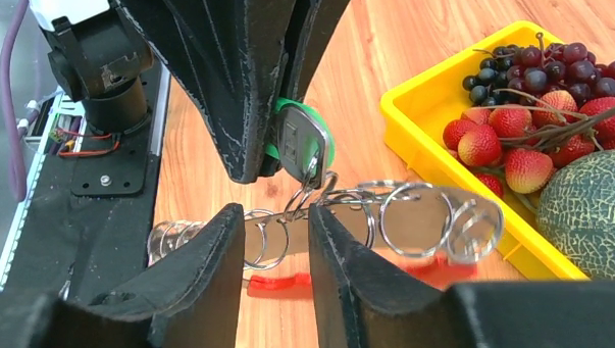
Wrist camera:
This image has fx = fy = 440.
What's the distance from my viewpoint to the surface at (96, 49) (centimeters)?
I'd say 35.0 centimeters.
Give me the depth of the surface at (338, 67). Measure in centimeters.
Roughly 55.3 centimeters.
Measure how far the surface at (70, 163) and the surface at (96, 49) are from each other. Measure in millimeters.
The distance is about 145 millimeters.
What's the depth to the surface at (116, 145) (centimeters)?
44.4 centimeters from the camera.
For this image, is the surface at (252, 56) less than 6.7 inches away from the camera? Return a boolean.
true
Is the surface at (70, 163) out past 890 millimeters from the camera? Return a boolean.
false
